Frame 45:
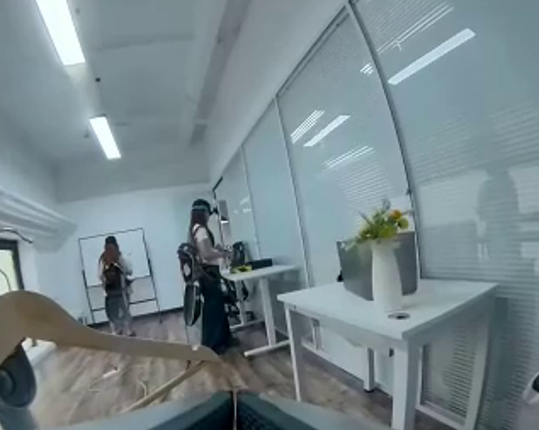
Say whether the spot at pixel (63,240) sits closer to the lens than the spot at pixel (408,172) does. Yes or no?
no
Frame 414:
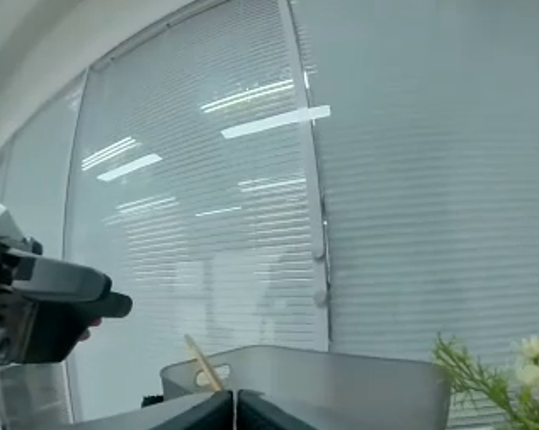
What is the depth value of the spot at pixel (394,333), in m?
about 0.54 m
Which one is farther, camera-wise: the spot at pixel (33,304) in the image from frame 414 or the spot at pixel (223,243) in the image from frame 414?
the spot at pixel (223,243) in the image from frame 414
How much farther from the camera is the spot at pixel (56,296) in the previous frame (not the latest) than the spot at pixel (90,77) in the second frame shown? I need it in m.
2.32 m
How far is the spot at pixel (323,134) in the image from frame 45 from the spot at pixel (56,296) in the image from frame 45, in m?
about 4.96 m
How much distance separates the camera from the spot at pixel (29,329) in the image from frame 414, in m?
about 0.15 m
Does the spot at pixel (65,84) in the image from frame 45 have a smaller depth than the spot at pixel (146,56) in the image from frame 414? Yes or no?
no
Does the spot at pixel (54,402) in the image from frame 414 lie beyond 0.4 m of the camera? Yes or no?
yes
